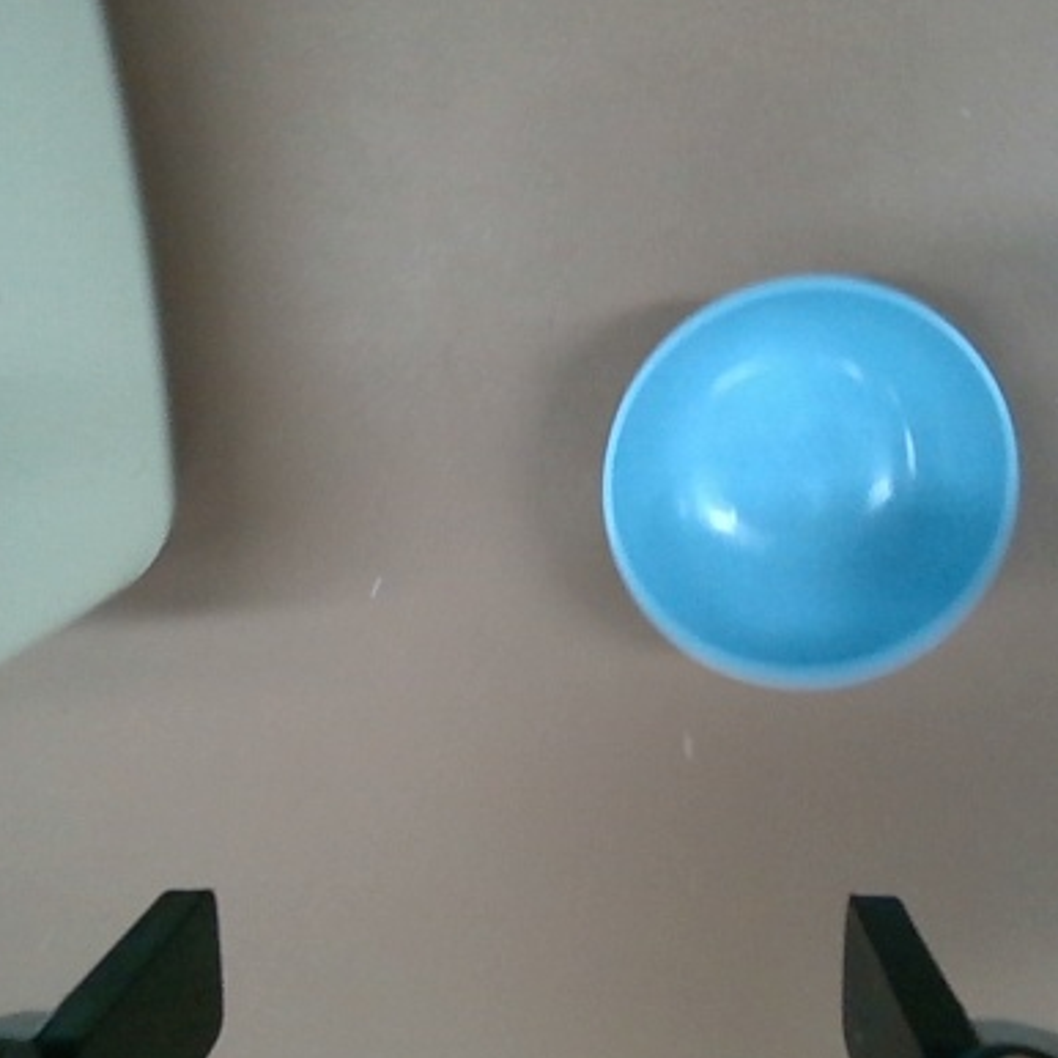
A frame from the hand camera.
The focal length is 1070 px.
Input: How wide is the blue bowl at (812, 478), so I know how far to open the claw (millimeters)?
Output: 137
Input: the depth at the blue bowl at (812, 478) (millimeters)?
Output: 384
